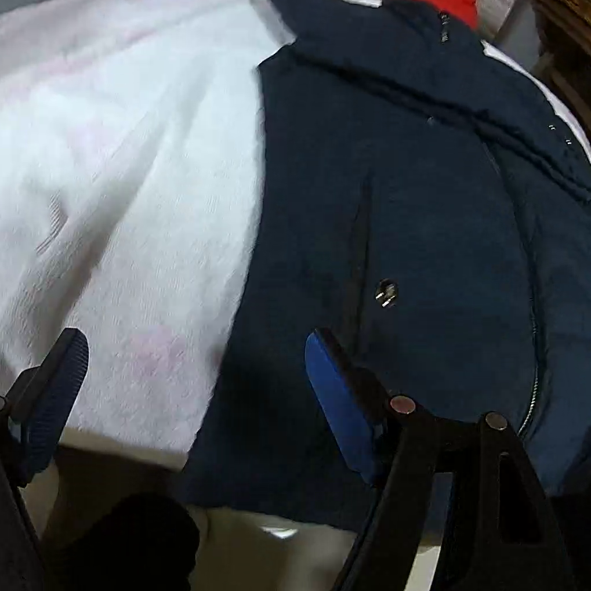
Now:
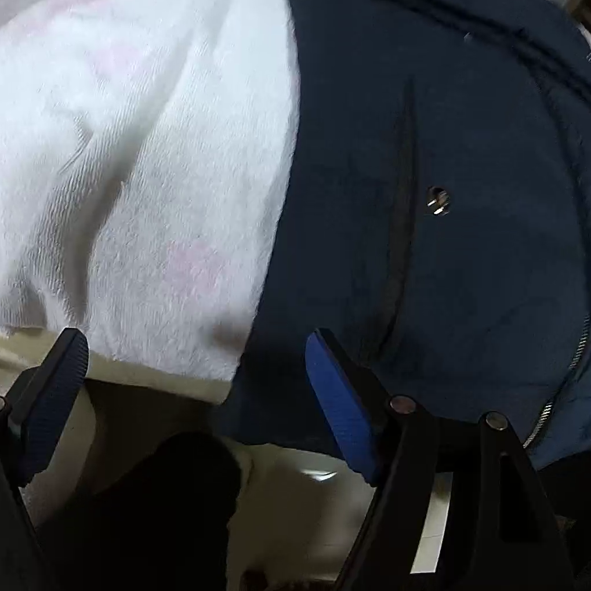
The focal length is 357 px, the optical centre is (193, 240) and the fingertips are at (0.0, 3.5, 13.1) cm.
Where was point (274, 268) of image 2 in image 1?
[229, 357]
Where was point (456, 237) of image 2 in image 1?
[402, 325]
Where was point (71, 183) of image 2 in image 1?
[45, 265]
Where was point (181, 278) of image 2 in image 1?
[144, 361]
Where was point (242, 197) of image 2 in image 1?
[203, 289]
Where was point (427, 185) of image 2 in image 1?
[377, 279]
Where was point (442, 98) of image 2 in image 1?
[399, 189]
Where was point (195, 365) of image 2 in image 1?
[155, 438]
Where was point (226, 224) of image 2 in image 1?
[187, 313]
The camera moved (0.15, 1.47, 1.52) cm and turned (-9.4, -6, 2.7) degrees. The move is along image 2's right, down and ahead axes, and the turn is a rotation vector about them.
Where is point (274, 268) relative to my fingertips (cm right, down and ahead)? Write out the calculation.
Match in image 1: (229, 357)
Lens distortion: too large to triangulate
Depth ≈ 14.7 cm
Right of the camera = (x - centre x) × depth / focal length = (274 - 193) × 14.7 / 357 = 3.3 cm
Down from the camera = (y - centre y) × depth / focal length = (268 - 240) × 14.7 / 357 = 1.2 cm
From the fingertips = (right, down, depth) - fingertips = (3.3, 1.2, 14.7) - (0.0, 3.5, 13.1) = (3.3, -2.3, 1.6) cm
Between the fingers? no
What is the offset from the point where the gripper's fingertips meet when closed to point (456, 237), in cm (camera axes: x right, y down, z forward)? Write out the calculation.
Match in image 1: (402, 325)
Lens distortion: too large to triangulate
Depth ≈ 13.7 cm
Right of the camera ≈ 12.6 cm
Down from the camera ≈ -0.2 cm
From the fingertips = (right, down, depth) - fingertips = (12.6, -0.2, 13.7) - (0.0, 3.5, 13.1) = (12.6, -3.7, 0.6) cm
Between the fingers? no
